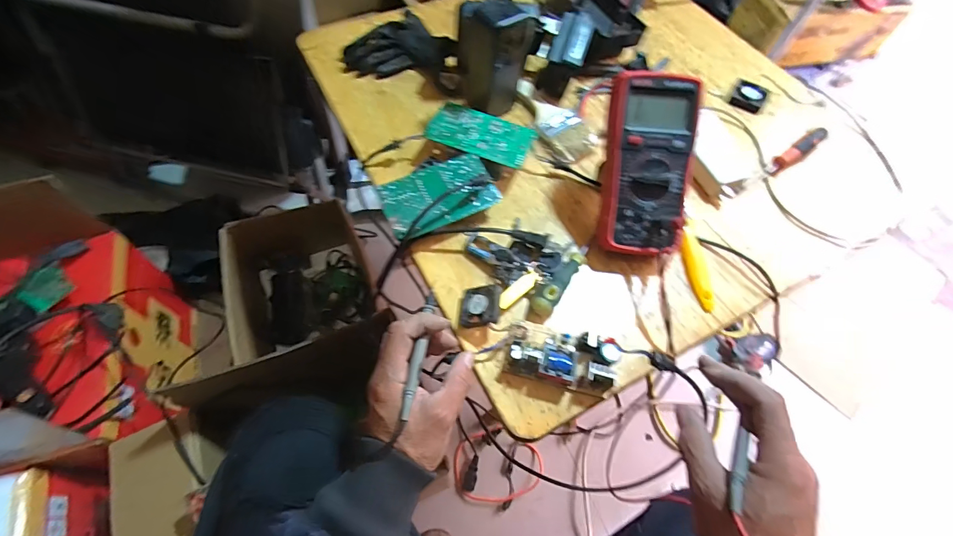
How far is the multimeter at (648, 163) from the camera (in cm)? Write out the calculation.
Edges: (658, 72), (636, 254)
Real size ~ 19.1 cm
Size in the image = sqrt((658 - 636)**2 + (254 - 72)**2) = 183 px
Focal length ~ 420 px
Depth = focal length * real size / size in the image = 420 * 19.1 / 183 = 43.8 cm
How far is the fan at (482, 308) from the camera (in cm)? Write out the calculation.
Edges: (480, 286), (480, 326)
Real size ~ 4.0 cm
Size in the image = 326 - 286 = 40 px
Depth = focal length * real size / size in the image = 420 * 4.0 / 40 = 42.0 cm
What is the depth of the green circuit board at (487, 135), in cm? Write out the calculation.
Edges: (431, 118), (529, 151)
Real size ~ 12.6 cm
Size in the image = sqrt((529 - 431)**2 + (151 - 118)**2) = 103 px
Depth = focal length * real size / size in the image = 420 * 12.6 / 103 = 51.4 cm
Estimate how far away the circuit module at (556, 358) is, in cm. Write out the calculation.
Edges: (507, 350), (617, 374)
Real size ~ 10.5 cm
Size in the image = sqrt((617 - 507)**2 + (374 - 350)**2) = 113 px
Depth = focal length * real size / size in the image = 420 * 10.5 / 113 = 39.0 cm
